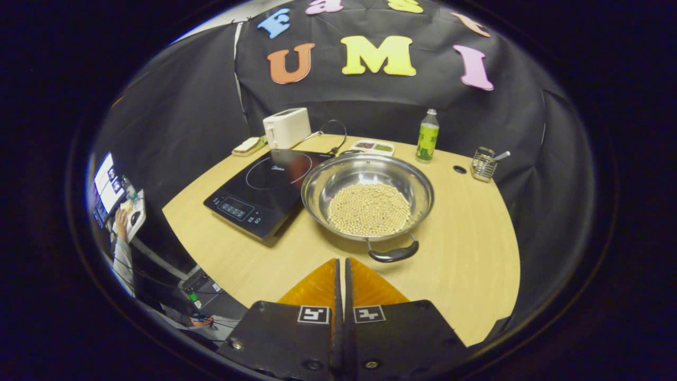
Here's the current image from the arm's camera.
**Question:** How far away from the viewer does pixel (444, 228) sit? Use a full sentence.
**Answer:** The distance from the camera to pixel (444, 228) comes out to 322 millimetres.

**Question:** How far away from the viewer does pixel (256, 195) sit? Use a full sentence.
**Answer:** The distance from the camera to pixel (256, 195) comes out to 382 millimetres.

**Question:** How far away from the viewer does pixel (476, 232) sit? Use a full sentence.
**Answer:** The distance from the camera to pixel (476, 232) comes out to 295 millimetres.

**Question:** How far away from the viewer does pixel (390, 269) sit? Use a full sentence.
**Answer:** The distance from the camera to pixel (390, 269) comes out to 268 millimetres.

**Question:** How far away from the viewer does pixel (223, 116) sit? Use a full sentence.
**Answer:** The distance from the camera to pixel (223, 116) comes out to 771 millimetres.

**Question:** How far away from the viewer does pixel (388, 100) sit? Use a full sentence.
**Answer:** The distance from the camera to pixel (388, 100) comes out to 667 millimetres.

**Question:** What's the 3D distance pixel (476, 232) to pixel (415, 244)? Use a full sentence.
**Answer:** A string stretched from pixel (476, 232) to pixel (415, 244) would measure 219 millimetres.

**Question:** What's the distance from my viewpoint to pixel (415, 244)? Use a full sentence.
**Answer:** The image puts pixel (415, 244) at a depth of 225 millimetres.

